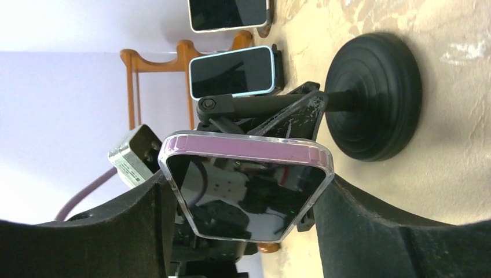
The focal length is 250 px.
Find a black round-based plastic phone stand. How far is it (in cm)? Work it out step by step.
Position in the image: (374, 72)
Endpoints: (370, 33), (376, 160)
Apparent span = √((376 - 370)² + (160 - 33)²) = 127 px
Actual span ≈ 10.4 cm
Distance = focal length × actual span / apparent span = 250 × 10.4 / 127 = 20.5 cm
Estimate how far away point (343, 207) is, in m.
0.097
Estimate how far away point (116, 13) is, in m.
0.579
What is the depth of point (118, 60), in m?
0.727
